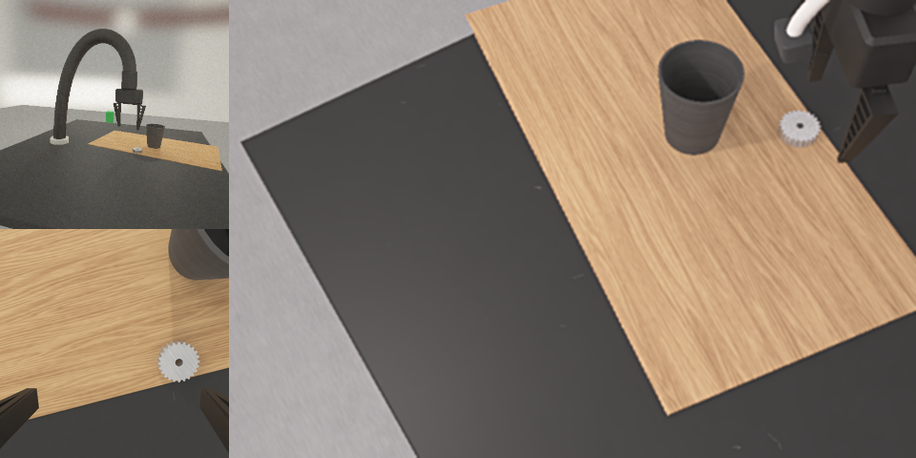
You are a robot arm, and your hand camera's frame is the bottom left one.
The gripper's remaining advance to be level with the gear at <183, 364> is 8.6 cm.
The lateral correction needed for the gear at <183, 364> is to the right.
